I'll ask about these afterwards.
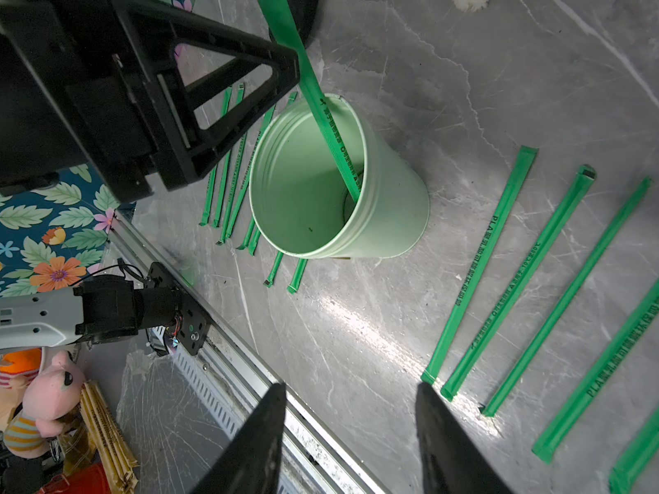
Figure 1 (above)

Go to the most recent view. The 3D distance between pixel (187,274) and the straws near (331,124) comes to 44.0 centimeters.
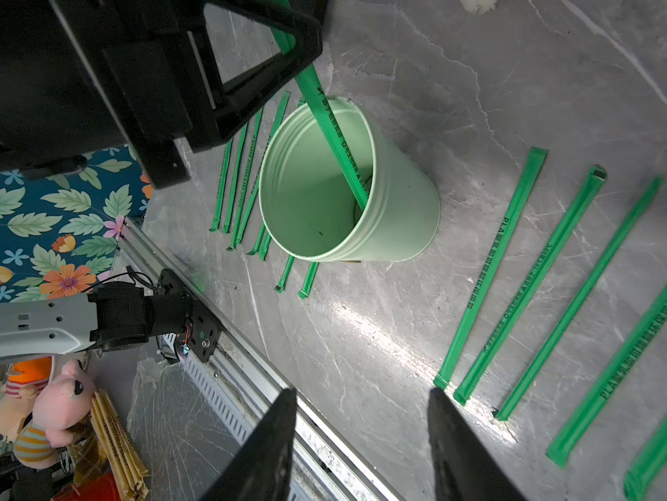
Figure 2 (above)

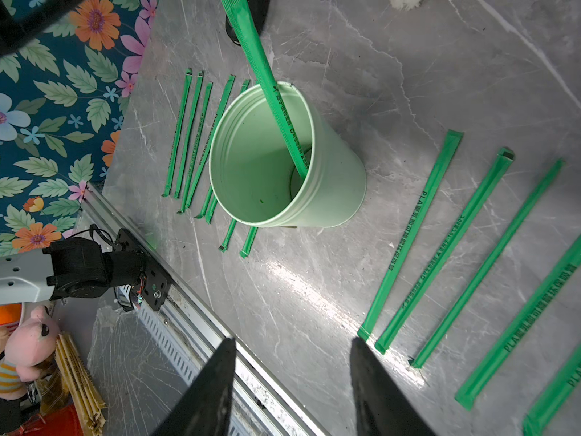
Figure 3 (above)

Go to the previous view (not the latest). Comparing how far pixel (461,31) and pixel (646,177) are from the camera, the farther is pixel (461,31).
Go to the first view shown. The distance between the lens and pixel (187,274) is 52.2 centimeters.
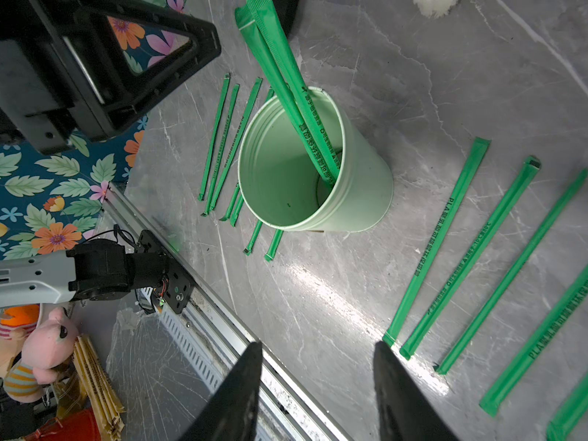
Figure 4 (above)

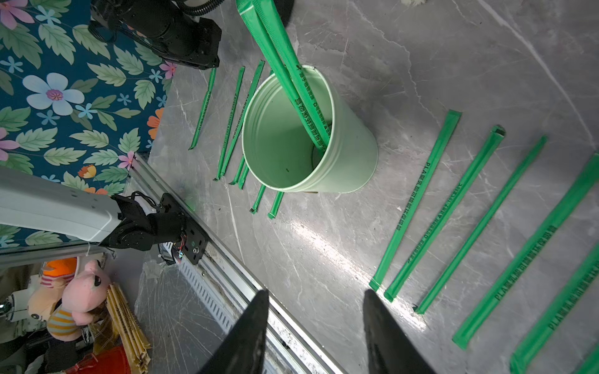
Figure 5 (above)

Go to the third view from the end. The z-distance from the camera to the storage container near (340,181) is 22.0 centimeters.
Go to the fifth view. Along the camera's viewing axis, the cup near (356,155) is 22.0 centimeters out.
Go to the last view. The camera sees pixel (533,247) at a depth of 21.6 centimeters.
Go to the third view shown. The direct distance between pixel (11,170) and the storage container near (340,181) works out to 74.0 centimeters.
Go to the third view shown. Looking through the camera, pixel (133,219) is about 53.8 centimeters away.
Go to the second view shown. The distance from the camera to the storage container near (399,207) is 20.2 centimeters.
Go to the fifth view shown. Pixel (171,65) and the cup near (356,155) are 68.0 centimeters apart.
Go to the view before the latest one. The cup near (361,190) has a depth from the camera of 20.7 centimeters.
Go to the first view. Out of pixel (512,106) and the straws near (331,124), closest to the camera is the straws near (331,124).
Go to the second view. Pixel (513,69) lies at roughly 25.9 centimeters from the camera.
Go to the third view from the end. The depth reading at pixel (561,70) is 22.3 centimeters.
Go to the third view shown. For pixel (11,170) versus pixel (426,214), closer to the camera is pixel (426,214).
